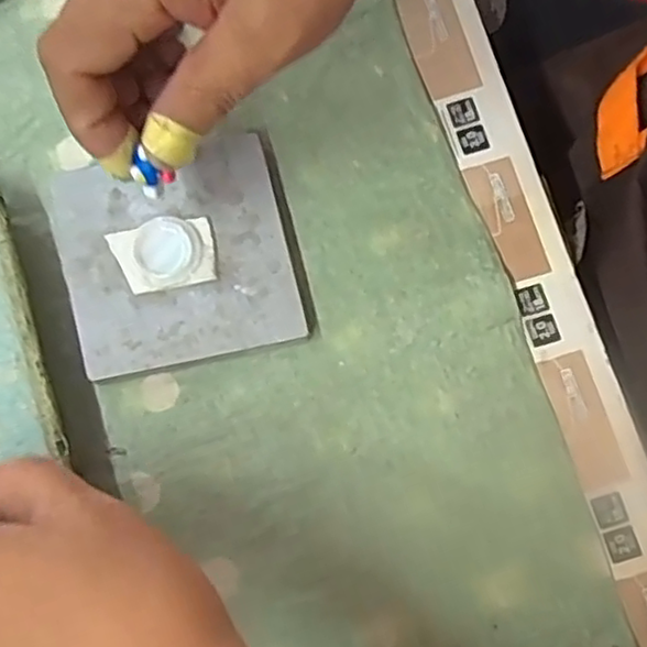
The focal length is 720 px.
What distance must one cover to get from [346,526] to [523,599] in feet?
0.256

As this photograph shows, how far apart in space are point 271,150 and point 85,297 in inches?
4.29

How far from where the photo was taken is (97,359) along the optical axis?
311 millimetres

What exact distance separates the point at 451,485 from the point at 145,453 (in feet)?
0.432

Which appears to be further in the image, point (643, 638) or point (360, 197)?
point (360, 197)

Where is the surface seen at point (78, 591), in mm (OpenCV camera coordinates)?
(-66, 72, 188)

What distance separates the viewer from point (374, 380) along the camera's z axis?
0.313m

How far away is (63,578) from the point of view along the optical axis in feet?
0.622

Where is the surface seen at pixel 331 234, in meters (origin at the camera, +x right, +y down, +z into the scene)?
(0.004, -0.039, 0.334)

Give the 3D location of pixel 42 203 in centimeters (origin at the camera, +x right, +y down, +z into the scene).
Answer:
(-13.1, -5.5, 34.4)

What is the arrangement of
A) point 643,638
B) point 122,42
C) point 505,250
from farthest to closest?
point 505,250, point 643,638, point 122,42

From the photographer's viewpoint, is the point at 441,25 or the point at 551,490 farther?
the point at 441,25

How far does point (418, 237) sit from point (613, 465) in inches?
5.15

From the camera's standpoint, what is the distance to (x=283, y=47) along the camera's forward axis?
0.842 ft

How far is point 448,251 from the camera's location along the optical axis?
327mm

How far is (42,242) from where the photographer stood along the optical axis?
337mm

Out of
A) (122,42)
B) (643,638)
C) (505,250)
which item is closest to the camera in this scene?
(122,42)

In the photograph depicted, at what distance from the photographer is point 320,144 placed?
0.348 metres

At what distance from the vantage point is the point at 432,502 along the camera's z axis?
0.977ft

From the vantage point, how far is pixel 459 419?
1.008 ft

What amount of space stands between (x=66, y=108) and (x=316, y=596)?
0.685 ft

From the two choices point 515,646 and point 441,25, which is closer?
point 515,646

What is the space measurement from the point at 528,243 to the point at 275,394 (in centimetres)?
13.3
